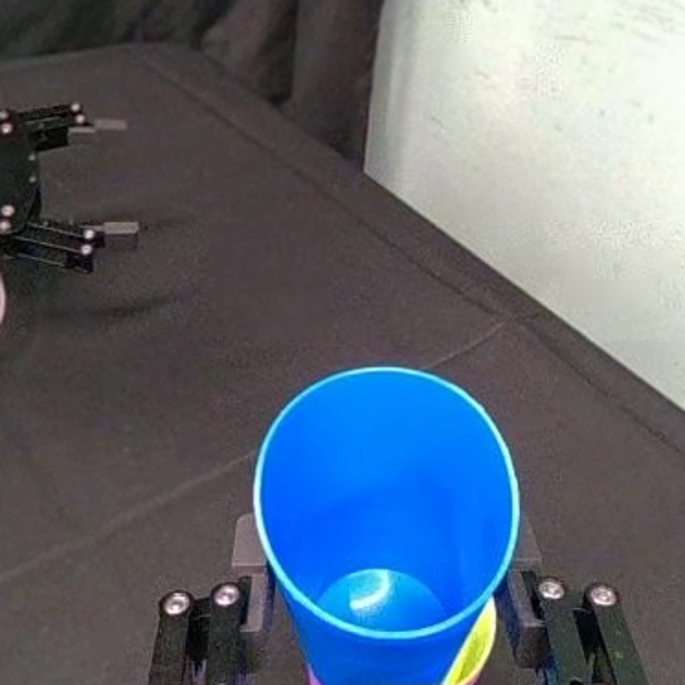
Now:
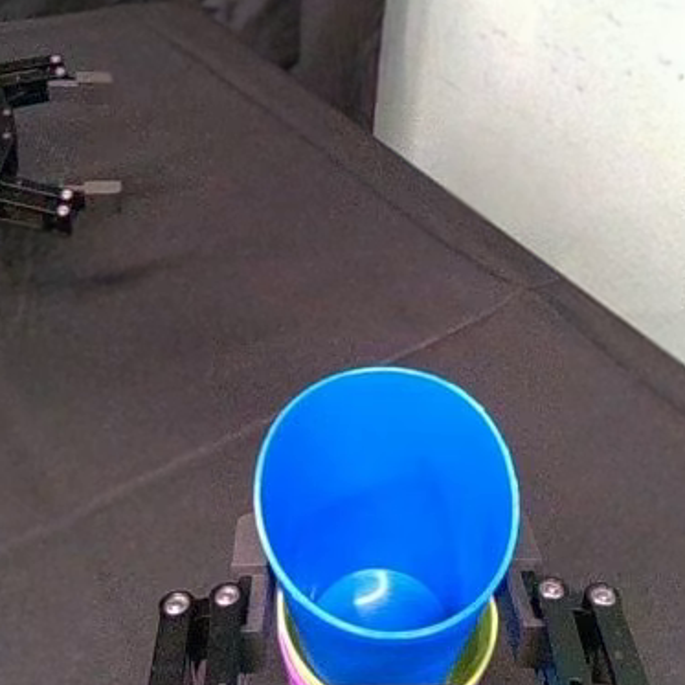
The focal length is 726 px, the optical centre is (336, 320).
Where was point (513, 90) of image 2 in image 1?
[495, 128]
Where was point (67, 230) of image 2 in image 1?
[88, 267]
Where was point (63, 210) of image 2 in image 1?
[86, 249]
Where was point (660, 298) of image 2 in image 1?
[635, 325]
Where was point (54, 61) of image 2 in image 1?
[74, 109]
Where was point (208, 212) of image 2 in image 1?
[212, 246]
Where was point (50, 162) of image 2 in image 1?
[60, 198]
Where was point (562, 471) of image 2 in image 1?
[547, 489]
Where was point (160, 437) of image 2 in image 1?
[175, 460]
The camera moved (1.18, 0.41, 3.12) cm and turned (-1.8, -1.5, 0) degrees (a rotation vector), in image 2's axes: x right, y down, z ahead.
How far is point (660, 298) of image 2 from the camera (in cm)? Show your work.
Match in image 1: (635, 325)
Lens distortion: small
Corrected for the turn = (635, 325) rotated by (1.8, 1.5, 0) degrees = (658, 302)
Shift in y = 302 - 298 = 4 px, too small to triangulate
Depth by eye ≈ 75.0 cm
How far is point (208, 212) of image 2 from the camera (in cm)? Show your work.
Match in image 1: (212, 246)
Lens distortion: small
Corrected for the turn = (212, 246) rotated by (1.8, 1.5, 0) degrees = (231, 223)
Shift in x = 231 - 208 = 23 px
Pixels from centre = 231 - 336 = -105 px
Depth = (focal length · move right - pixels from centre · move ahead) / shift = (726 · 1.18 - (-105) · 3.12) / 23 = (856.68 - (-327.6)) / 23 = 1184.28 / 23 = 51.5 cm
